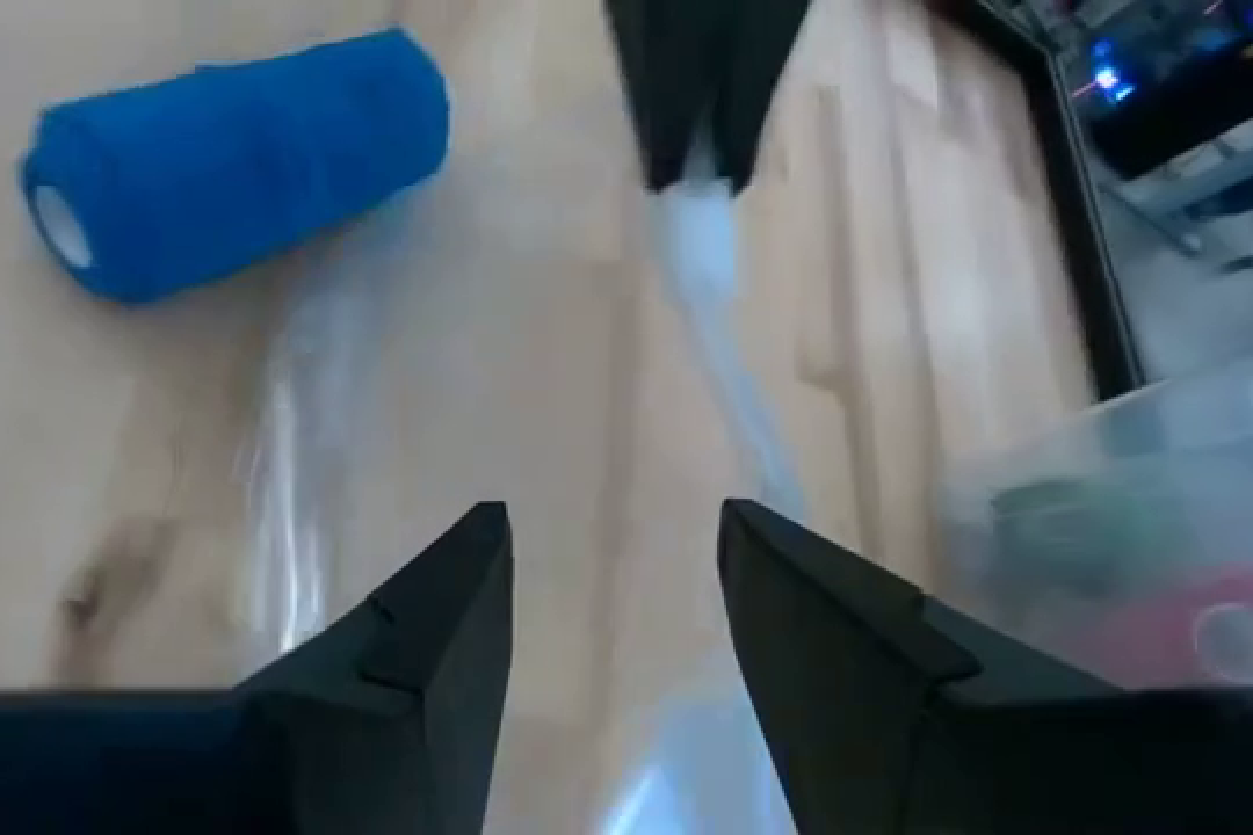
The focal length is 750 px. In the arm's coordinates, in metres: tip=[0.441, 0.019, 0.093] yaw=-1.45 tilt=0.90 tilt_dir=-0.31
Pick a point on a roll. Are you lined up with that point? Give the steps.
Roll: at (193, 170)
Spot straight below the gripper: (400, 631)
Gap right in the picture ≈ -0.069 m
Gap up in the picture ≈ 0.086 m
Picture right, in the arm's axes = (cos(yaw), sin(yaw)) = (cos(-1.45), sin(-1.45)) = (0.121, -0.993)
Picture up, in the arm's axes = (-sin(yaw), cos(yaw)) = (0.993, 0.121)
Move = gap right × picture right + gap up × picture up = -0.069 × (0.121, -0.993) + 0.086 × (0.993, 0.121) = (0.077, 0.079) m
New position = tip + move = (0.441, 0.019) + (0.077, 0.079) = (0.518, 0.098) m
Length of the move = √(0.077² + 0.079²) = 0.110 m
Lined up (within 0.02 m)? 0.110 ≥ 0.02, so no
